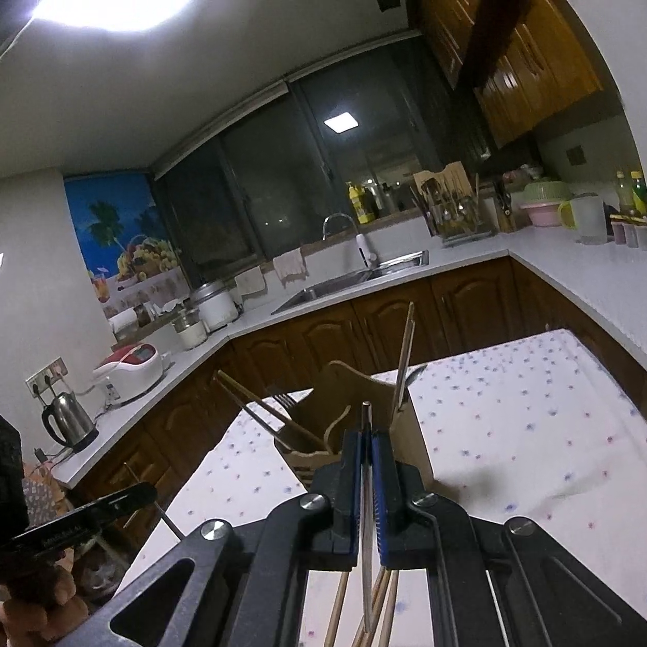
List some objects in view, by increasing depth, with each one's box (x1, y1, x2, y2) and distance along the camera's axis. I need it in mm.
- brown cardboard box: [275, 361, 434, 489]; 363 mm
- white red rice cooker: [92, 343, 163, 405]; 1054 mm
- yellow bottle: [347, 182, 375, 224]; 1623 mm
- metal sink: [272, 250, 429, 315]; 1731 mm
- white red rice cooker: [191, 281, 239, 332]; 1786 mm
- white cloth: [272, 248, 306, 281]; 1890 mm
- white cloth: [235, 266, 266, 296]; 1995 mm

